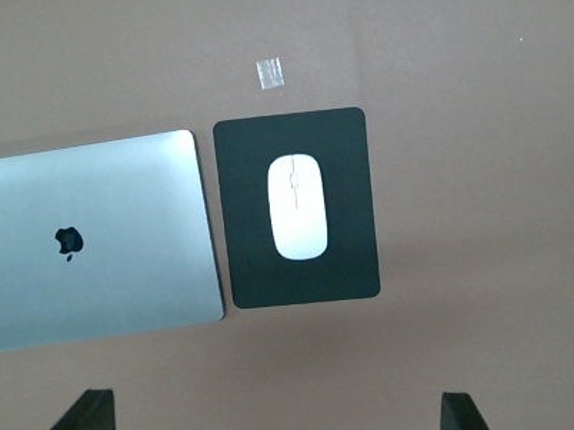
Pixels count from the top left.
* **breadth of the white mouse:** 2.3 inches.
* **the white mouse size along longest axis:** 4.5 inches.
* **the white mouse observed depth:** 23.3 inches.
